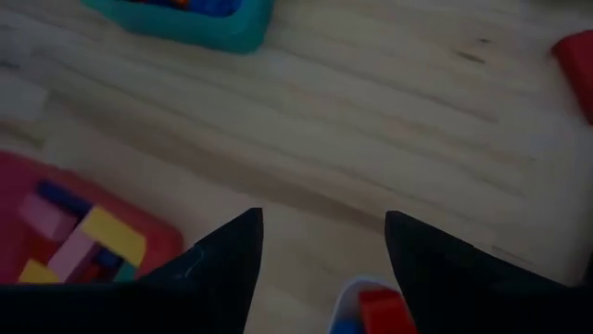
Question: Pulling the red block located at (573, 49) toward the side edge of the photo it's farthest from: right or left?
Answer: left

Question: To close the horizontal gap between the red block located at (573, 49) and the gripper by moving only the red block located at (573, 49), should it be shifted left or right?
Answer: left

